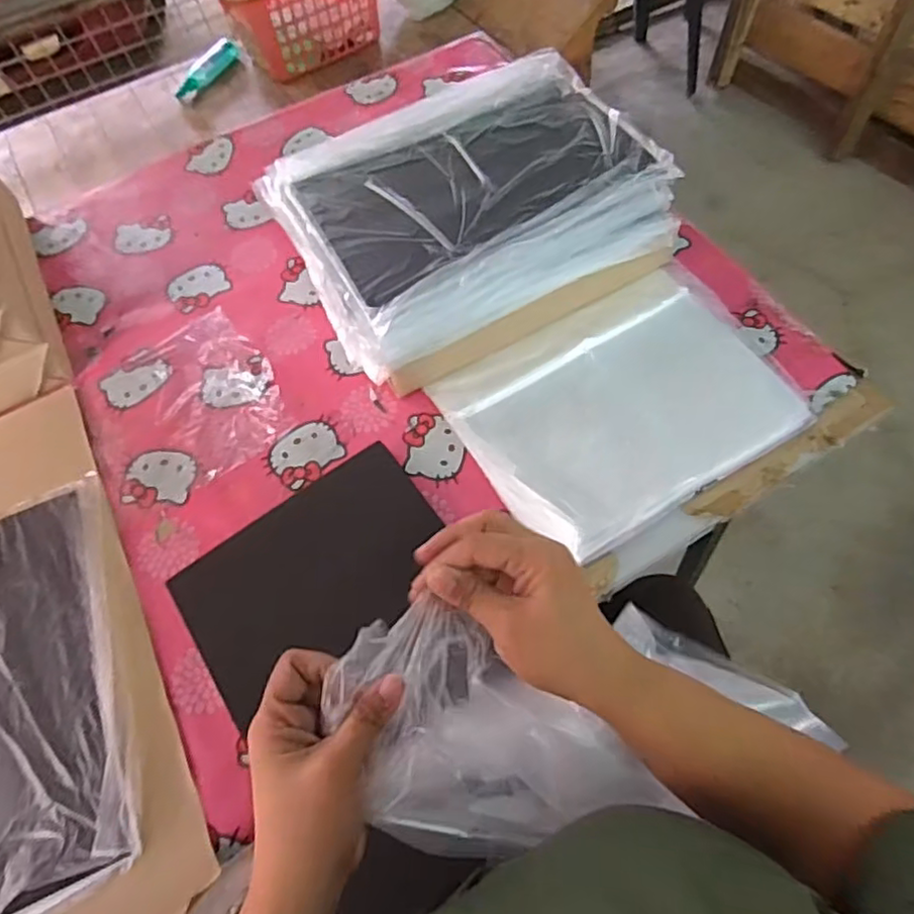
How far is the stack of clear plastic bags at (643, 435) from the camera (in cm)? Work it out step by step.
Opposite edges: (493, 490), (737, 328)
Actual size ≈ 32.7 cm
Apparent size = √((737 - 493)² + (490 - 328)²) = 293 px
Focal length ≈ 640 px
Distance from the camera = focal length × actual size / apparent size = 640 × 32.7 / 293 = 71.4 cm
